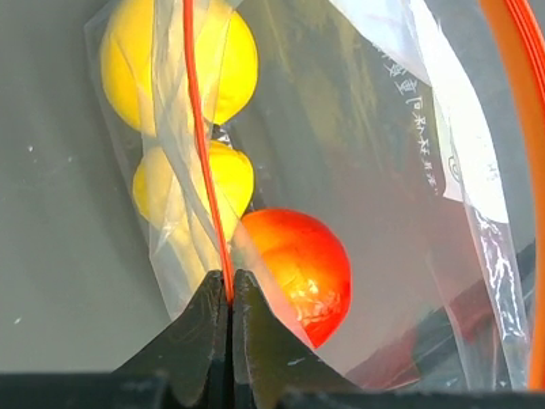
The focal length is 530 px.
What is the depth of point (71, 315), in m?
0.298
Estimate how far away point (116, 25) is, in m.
0.255
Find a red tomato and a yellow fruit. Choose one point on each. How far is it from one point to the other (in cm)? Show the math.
Red tomato: at (303, 254), depth ≈ 27.8 cm
Yellow fruit: at (227, 68), depth ≈ 26.0 cm
Offset across the image ≈ 10.1 cm
Depth offset = 27.8 - 26.0 = 1.8 cm
Total distance = √(offset across the image² + depth offset²) = √(10.1² + 1.8²) = 10.3 cm
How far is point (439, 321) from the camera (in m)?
0.421
